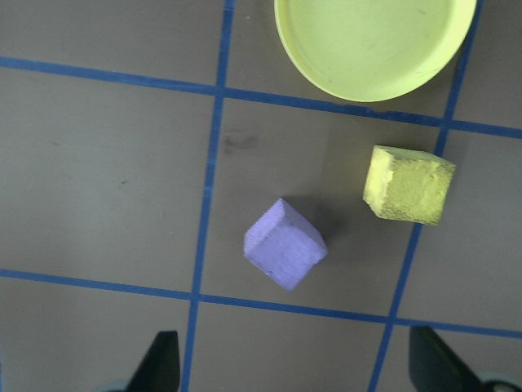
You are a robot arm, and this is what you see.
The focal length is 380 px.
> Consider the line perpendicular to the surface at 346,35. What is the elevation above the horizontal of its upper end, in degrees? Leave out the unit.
88
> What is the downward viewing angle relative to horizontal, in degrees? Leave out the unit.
74
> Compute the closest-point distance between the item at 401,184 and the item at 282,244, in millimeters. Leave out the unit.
56
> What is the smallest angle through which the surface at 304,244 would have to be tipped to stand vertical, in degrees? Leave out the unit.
88
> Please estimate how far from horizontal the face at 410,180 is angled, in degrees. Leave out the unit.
2
